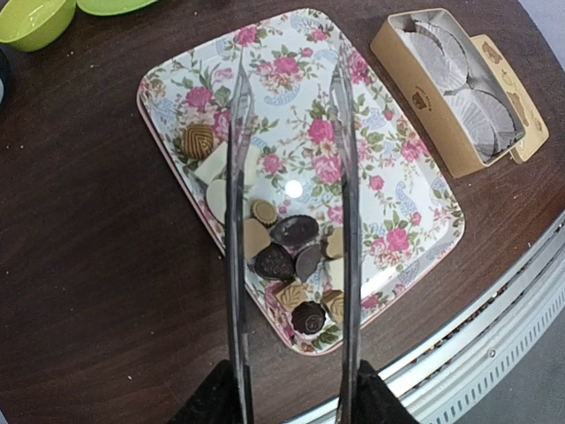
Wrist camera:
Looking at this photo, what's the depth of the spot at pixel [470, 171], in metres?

0.269

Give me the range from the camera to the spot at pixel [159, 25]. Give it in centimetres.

26.1

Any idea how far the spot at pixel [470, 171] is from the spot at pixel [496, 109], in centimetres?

11.6

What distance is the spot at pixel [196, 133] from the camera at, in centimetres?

23.0

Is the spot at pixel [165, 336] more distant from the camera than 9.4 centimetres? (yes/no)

Yes.

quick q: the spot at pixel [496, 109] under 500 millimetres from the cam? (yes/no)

Yes.

